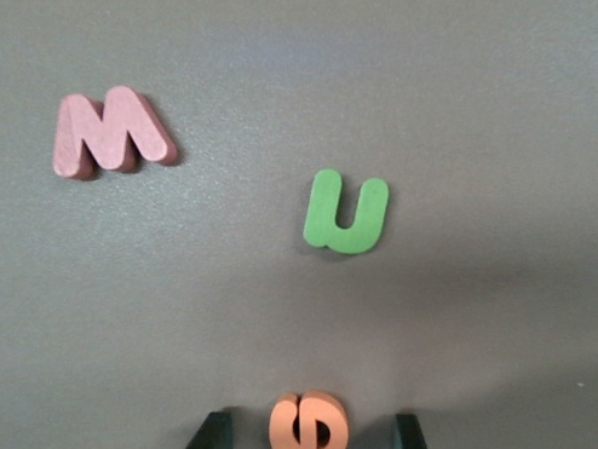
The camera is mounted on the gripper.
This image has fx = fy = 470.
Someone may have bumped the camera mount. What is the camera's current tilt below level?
84 degrees
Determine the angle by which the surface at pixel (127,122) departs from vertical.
89 degrees
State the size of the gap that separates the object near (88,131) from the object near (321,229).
43 millimeters
